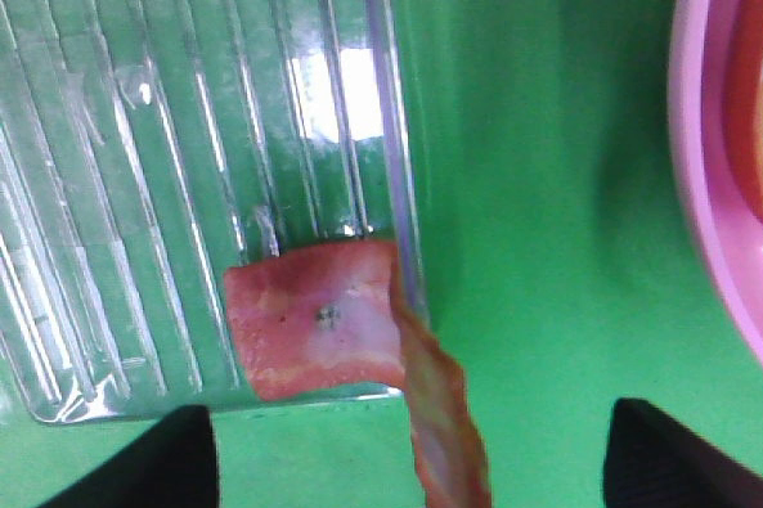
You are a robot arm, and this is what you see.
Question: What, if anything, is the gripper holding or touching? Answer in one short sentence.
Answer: The gripper does not appear to be holding or touching anything.

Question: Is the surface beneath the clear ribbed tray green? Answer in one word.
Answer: Yes

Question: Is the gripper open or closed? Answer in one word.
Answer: Open

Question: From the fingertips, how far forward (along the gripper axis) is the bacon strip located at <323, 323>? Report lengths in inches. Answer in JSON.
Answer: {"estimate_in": 2.2}

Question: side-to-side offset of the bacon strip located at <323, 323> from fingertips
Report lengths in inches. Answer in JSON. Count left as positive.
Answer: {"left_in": 0.9}

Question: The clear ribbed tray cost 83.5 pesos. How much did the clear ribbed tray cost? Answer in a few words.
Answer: 83.5 pesos

